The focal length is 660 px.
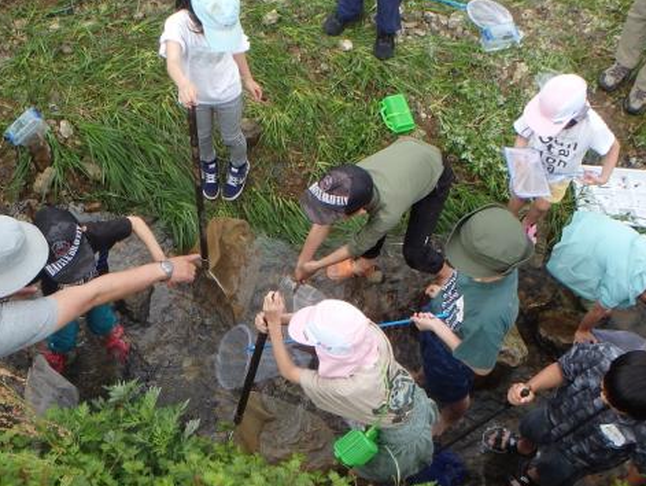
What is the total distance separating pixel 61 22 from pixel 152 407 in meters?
3.51

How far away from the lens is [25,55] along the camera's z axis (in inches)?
175

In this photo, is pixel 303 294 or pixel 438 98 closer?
pixel 303 294

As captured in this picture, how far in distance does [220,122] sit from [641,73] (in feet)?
9.92

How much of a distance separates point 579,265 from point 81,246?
2.41 meters

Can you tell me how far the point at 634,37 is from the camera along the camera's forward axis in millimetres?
4784

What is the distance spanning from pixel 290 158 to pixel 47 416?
2.58 meters

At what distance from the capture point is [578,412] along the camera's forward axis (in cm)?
296

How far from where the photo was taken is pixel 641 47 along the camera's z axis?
4.85 metres

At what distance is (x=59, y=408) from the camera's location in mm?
2548

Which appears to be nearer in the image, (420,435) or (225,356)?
(420,435)

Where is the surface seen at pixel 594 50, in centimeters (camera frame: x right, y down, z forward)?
(211, -151, 528)

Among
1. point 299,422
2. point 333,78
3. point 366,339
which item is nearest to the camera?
point 366,339

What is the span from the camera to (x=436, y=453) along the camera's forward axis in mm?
3398

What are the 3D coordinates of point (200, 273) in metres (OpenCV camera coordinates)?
(-0.73, 0.18, 3.89)

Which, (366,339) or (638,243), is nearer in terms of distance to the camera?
(366,339)

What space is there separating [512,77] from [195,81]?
2.61m

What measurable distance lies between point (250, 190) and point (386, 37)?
1.59 meters

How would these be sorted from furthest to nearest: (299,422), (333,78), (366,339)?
(333,78) → (299,422) → (366,339)

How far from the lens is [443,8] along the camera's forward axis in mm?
5316

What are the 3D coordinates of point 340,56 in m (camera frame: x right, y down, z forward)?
(0.13, -1.38, 4.85)

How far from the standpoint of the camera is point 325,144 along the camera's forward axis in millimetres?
4493

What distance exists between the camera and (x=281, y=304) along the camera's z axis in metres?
2.76
